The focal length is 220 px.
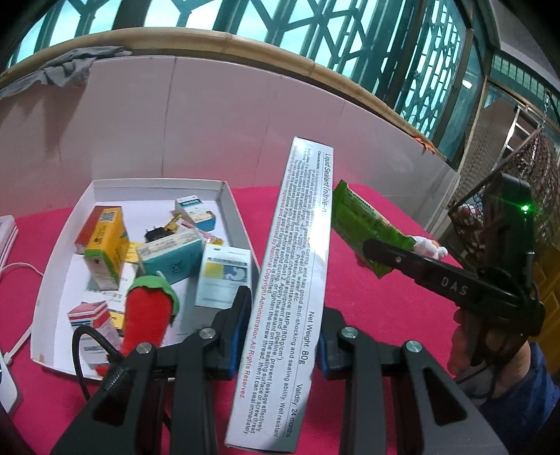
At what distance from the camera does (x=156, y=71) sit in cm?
21.4

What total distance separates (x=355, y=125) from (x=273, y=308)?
1.908 feet

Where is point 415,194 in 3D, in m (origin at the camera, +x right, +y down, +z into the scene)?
(0.862, -0.256, 1.133)

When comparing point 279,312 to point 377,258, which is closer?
point 279,312

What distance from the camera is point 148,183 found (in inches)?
12.31

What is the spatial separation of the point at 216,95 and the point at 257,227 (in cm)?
24.2

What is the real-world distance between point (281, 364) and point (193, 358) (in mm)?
32

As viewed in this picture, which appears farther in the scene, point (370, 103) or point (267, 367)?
point (370, 103)

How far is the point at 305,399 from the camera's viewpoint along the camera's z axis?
0.206ft

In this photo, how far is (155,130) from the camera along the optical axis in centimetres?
27.9

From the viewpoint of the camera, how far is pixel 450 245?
1625mm

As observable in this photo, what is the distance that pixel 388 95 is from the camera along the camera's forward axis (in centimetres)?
64.8

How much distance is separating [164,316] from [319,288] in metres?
0.152

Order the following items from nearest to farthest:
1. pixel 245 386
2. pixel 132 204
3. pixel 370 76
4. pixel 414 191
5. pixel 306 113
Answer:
pixel 245 386, pixel 132 204, pixel 306 113, pixel 370 76, pixel 414 191

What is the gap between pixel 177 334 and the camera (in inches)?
7.27

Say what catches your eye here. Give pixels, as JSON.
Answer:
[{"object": "white tray", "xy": [63, 245]}]

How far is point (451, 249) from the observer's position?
63.72 inches

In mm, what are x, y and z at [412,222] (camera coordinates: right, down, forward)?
(425, -41, 585)
